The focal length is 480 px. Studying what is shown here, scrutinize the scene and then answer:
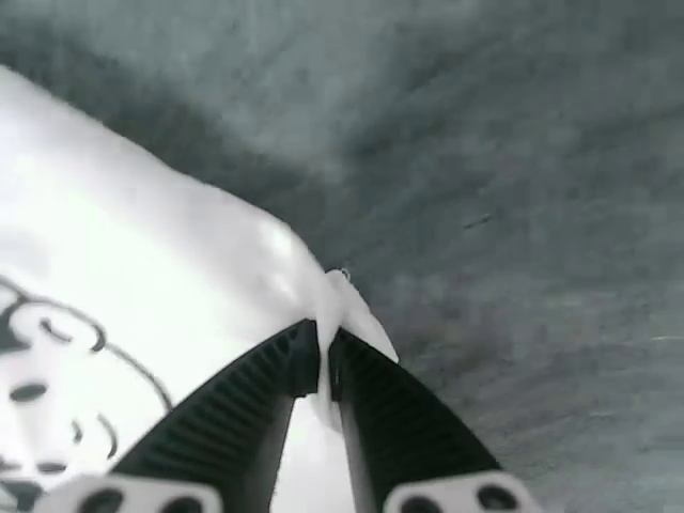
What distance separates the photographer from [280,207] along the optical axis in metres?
0.126

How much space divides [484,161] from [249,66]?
0.193 feet

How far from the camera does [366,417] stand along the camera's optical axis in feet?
0.316

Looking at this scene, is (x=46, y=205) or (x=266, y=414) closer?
(x=266, y=414)

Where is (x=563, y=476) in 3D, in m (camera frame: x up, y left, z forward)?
(-0.079, -0.076, 0.173)

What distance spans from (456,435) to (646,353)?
86 millimetres

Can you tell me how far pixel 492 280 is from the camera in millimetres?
133

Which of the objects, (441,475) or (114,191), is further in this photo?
(114,191)

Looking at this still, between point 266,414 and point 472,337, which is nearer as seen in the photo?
point 266,414

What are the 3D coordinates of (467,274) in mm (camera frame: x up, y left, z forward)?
(-5, -32, 132)

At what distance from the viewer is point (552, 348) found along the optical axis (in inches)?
5.67

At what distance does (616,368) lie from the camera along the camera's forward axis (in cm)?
14.7

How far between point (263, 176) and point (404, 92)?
0.040 metres

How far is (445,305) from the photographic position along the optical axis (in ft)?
0.453

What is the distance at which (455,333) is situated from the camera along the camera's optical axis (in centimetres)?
14.3

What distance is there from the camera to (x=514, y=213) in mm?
123

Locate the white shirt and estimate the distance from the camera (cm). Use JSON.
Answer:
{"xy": [159, 278], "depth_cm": 13.1}
